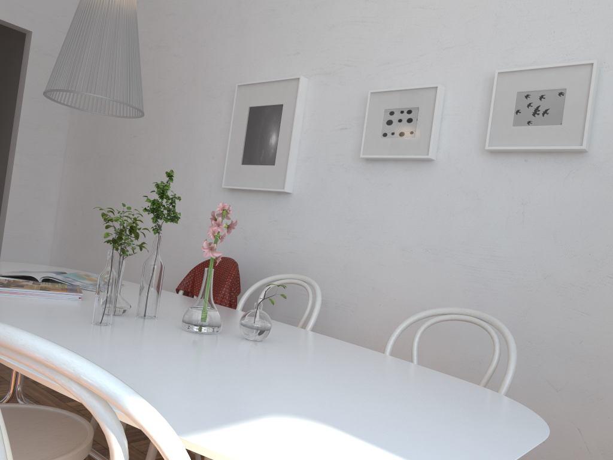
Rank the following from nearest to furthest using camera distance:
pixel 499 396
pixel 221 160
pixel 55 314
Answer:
1. pixel 499 396
2. pixel 55 314
3. pixel 221 160

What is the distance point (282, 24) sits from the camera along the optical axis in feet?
8.37

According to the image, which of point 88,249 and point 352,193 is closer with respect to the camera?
point 352,193

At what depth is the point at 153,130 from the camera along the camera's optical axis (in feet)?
10.4

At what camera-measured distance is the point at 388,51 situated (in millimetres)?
2150

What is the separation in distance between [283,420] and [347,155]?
1.58 meters

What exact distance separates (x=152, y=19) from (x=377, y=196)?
6.79 feet

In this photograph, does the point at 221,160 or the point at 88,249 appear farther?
the point at 88,249

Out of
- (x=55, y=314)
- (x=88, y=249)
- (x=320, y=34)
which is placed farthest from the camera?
(x=88, y=249)

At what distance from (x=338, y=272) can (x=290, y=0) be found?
4.36 feet

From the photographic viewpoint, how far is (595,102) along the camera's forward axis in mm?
1646

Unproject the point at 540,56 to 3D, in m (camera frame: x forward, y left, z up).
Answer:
(1.76, -0.78, 0.61)

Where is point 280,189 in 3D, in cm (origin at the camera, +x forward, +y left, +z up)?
(239, 12, 22)

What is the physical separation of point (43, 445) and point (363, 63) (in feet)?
5.86

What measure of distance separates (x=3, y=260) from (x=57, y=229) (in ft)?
1.32

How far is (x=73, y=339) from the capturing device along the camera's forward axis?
44.2 inches

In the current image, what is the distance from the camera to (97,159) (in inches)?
140

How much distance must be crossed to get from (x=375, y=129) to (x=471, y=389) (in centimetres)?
121

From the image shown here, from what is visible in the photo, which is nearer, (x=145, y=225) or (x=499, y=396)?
(x=499, y=396)

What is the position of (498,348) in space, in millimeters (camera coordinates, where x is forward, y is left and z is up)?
(1366, -494, -280)

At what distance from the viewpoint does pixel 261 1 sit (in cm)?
266

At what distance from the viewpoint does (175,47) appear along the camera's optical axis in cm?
310

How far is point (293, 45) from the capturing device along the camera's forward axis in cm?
249
